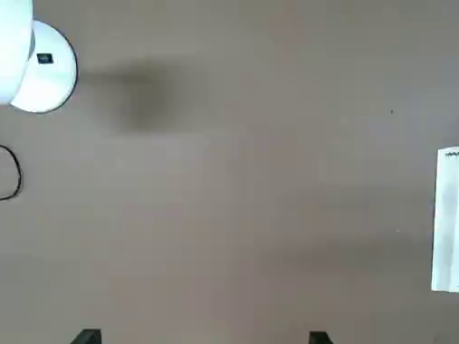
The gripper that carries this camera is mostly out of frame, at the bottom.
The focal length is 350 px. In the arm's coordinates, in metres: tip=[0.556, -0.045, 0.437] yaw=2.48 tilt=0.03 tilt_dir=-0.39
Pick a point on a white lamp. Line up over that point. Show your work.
White lamp: pixel (3, 53)
Spot straight below the gripper: (233, 217)
Gap right in the picture ~ -0.187 m
Gap up in the picture ~ 0.175 m
Picture right, in the arm's axes = (cos(yaw), sin(yaw)) = (cos(2.48), sin(2.48)) = (-0.789, 0.614)
Picture up, in the arm's axes = (-sin(yaw), cos(yaw)) = (-0.614, -0.789)
Move = gap right * picture right + gap up * picture up = -0.187 * (-0.789, 0.614) + 0.175 * (-0.614, -0.789) = (0.040, -0.253) m
Target = tip + move = (0.556, -0.045) + (0.040, -0.253) = (0.596, -0.298) m
Length of the move = sqrt(0.040**2 + (-0.253)**2) = 0.256 m
Lined up already (within 0.02 m)? 0.256 >= 0.02, so no
